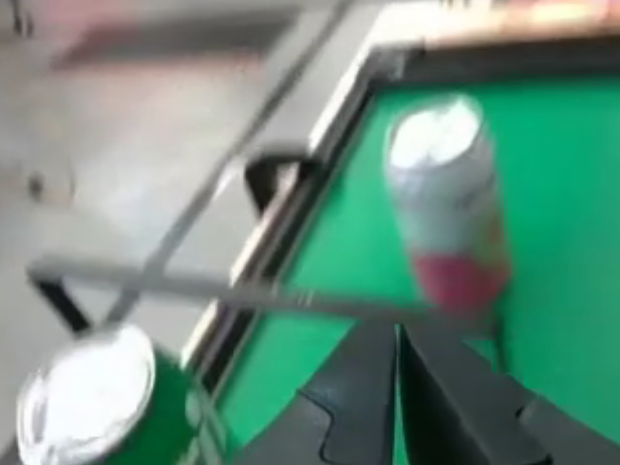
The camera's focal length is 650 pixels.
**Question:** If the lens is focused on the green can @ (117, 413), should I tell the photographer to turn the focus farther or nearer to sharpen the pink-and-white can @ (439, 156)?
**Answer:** Farther.

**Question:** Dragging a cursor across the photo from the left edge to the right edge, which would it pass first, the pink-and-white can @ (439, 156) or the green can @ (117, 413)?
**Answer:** The green can.

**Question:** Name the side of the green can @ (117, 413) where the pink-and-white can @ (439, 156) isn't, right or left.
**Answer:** Left.

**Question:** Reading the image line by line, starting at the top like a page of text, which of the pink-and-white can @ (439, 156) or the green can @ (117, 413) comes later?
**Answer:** The green can.

